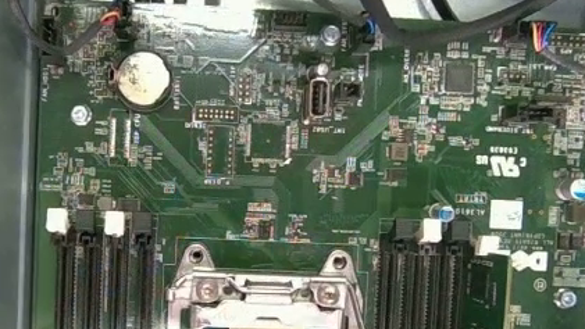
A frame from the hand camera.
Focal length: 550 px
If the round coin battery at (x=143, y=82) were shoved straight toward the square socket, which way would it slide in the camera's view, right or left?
right
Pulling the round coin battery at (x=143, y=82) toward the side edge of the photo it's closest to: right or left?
left
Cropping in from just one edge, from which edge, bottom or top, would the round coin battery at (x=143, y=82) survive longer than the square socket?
bottom
